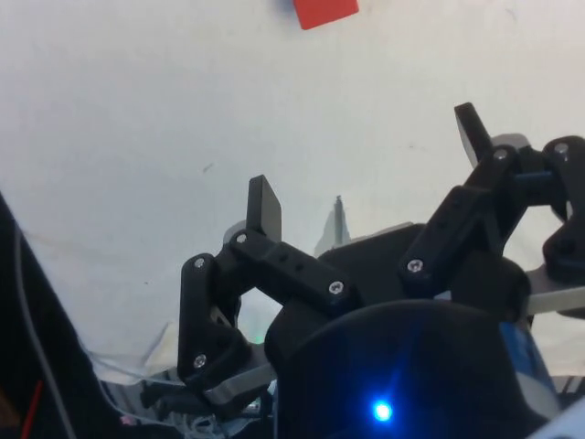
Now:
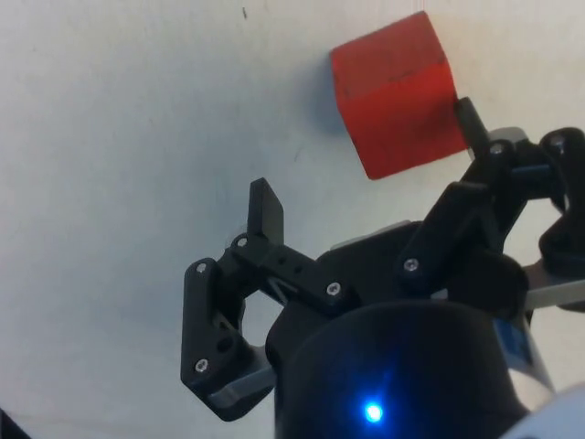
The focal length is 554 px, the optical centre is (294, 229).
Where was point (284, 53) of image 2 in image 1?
out of view
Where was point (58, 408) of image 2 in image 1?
[68, 240]
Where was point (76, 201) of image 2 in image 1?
[110, 50]
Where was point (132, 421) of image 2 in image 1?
[125, 256]
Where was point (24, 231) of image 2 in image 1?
[71, 73]
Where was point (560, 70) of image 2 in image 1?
out of view
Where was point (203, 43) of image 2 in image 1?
out of view
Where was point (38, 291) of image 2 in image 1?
[72, 125]
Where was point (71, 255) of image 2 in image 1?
[100, 95]
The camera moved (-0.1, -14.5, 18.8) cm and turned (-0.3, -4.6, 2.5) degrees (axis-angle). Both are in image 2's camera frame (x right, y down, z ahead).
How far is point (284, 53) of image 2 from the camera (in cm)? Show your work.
In image 1: out of view, so can't triangulate
Estimated depth ≈ 27.9 cm
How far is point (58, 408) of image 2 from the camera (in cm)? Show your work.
In image 1: (68, 240)
Lens distortion: small
Corrected for the turn = (68, 240) rotated by (0.3, 4.6, -2.5) degrees = (119, 245)
Shift in y = 245 - 408 = -163 px
Pixels from centre = 245 - 229 = 16 px
Depth = (focal length · move down - pixels from centre · move ahead) / shift = (554 · (-14.5) - 16 · 18.8) / (-163) = (-8033 - 300.8) / (-163) = -8333.8 / (-163) = 51.1 cm
